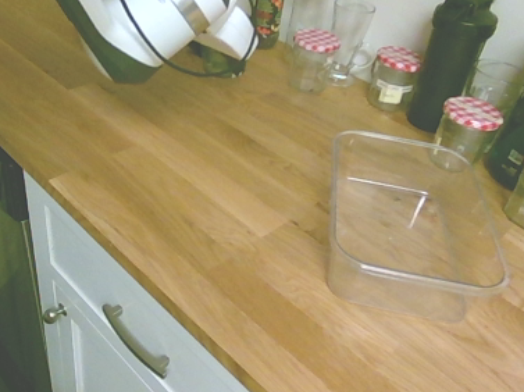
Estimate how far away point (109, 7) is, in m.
0.592
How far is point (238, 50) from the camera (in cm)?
73.0
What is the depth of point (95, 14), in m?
0.597
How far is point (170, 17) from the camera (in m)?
0.580
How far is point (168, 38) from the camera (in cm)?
59.9
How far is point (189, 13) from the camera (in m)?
0.585
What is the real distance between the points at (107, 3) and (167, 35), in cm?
7.4
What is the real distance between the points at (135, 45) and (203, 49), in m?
0.303
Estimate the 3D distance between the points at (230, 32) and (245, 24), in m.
0.026
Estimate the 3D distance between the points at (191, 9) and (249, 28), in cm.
16.0
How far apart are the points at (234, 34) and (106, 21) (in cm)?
18.9
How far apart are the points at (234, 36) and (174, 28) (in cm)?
14.5
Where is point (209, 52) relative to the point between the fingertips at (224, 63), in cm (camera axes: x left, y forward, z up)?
2.5, 1.0, 2.1
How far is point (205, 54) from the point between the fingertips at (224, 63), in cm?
3.6
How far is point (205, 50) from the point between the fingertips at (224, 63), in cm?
3.8
